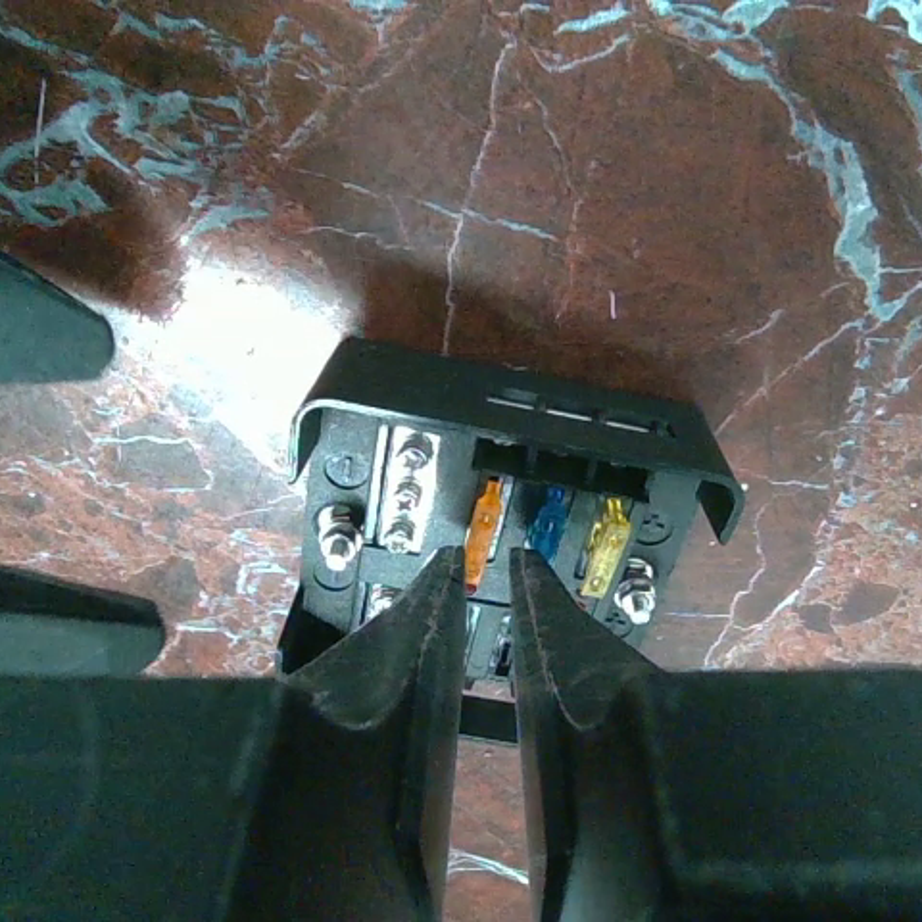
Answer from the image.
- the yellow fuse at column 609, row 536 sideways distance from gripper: Right by 2.9 centimeters
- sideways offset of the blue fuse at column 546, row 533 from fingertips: Right by 1.6 centimeters
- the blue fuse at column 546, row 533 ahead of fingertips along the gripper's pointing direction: 0.6 centimeters
